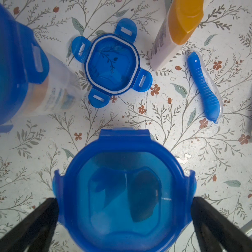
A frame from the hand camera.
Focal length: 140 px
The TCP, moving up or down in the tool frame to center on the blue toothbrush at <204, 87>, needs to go 1.5 in up.
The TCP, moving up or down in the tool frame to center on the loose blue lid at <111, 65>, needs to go 2.6 in up.
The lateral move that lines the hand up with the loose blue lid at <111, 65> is 1.0 in left.
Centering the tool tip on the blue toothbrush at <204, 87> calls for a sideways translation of 4.6 in right.
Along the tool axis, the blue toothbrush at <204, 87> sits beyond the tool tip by 6.1 in.
